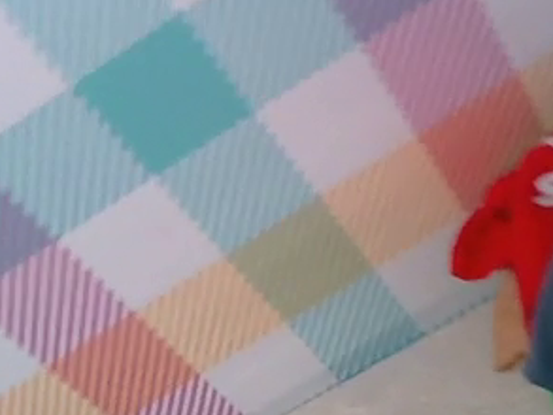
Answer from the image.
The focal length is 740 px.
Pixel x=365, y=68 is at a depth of 51.4 cm.
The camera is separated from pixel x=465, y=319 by 60.3 cm.
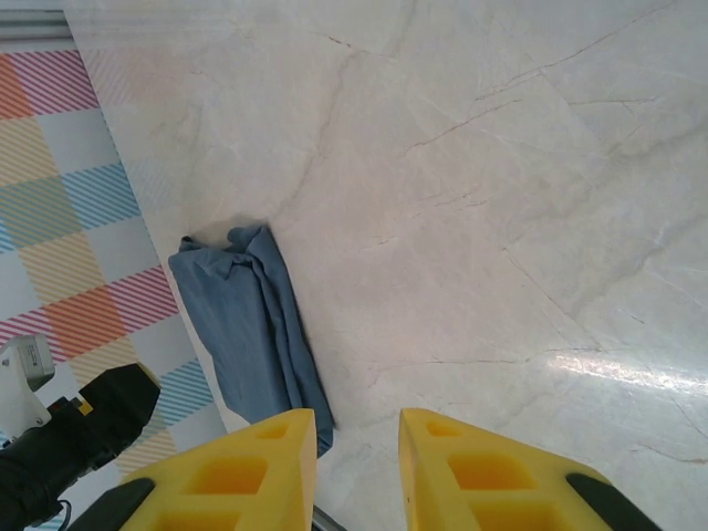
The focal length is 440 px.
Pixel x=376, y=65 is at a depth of 21.9 cm.
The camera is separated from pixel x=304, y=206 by 31.3 cm.
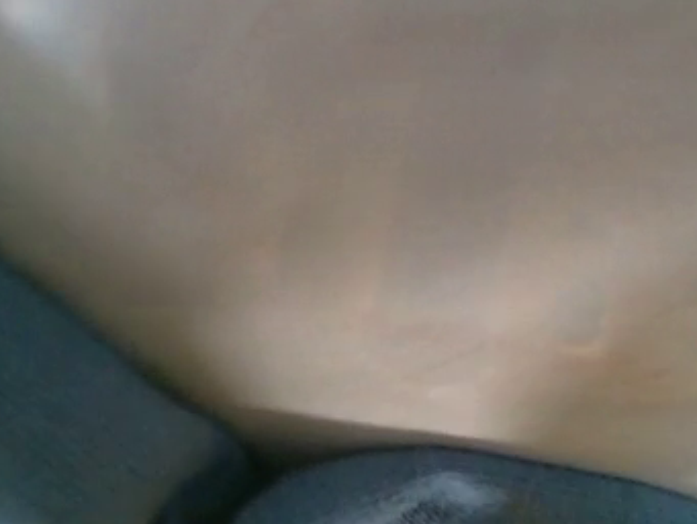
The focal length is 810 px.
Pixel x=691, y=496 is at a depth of 7.7 cm.
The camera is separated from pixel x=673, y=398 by 6.6 cm.
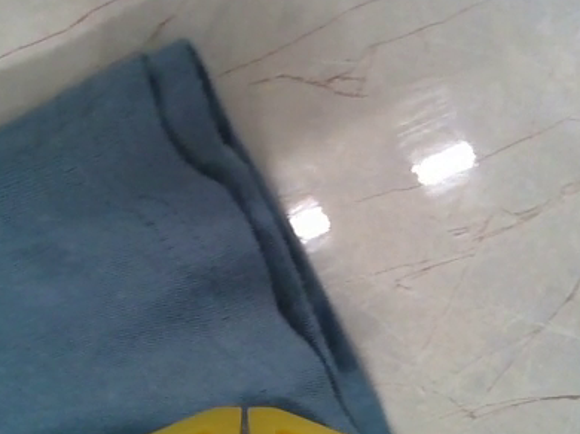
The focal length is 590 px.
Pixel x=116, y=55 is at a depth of 10.9 cm.
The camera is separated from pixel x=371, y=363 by 15.3 cm.
